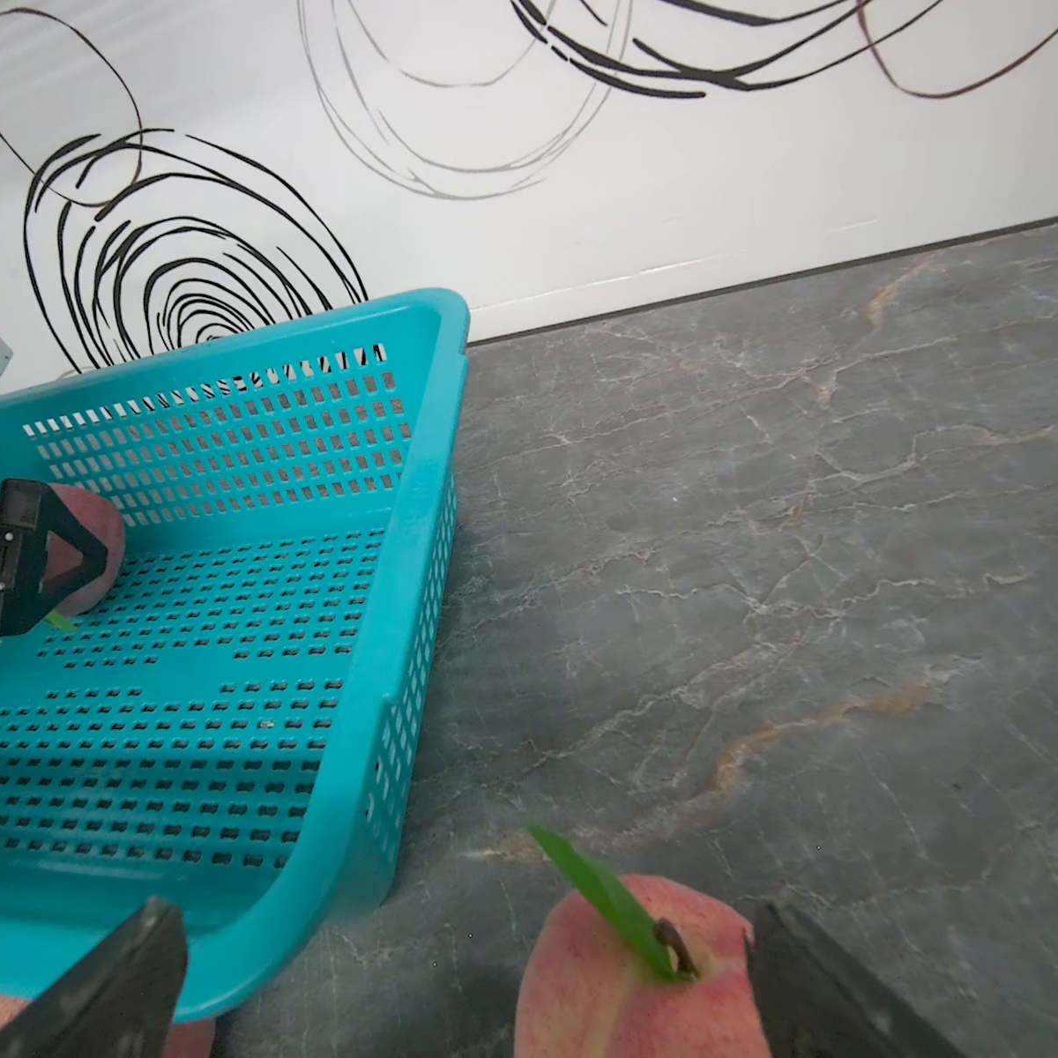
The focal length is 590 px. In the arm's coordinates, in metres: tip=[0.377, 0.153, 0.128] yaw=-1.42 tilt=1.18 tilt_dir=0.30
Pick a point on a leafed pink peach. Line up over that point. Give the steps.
Leafed pink peach: pixel (620, 987)
Where the gripper would land: (562, 929)
Offset right in the image ≈ 0.012 m
Offset up in the image ≈ -0.011 m
Image right, in the arm's axes = (cos(yaw), sin(yaw)) = (cos(-1.42), sin(-1.42)) = (0.150, -0.989)
Image up, in the arm's axes = (-sin(yaw), cos(yaw)) = (0.989, 0.150)
Move = offset right × image right + offset up × image up = 0.012 × (0.150, -0.989) + (-0.011) × (0.989, 0.150) = (-0.009, -0.014) m
Goal = tip + move = (0.377, 0.153) + (-0.009, -0.014) = (0.368, 0.139) m
Distance to move = √((-0.009)² + (-0.014)²) = 0.017 m
Already lined up (within 0.02 m)? 0.017 < 0.02, so yes
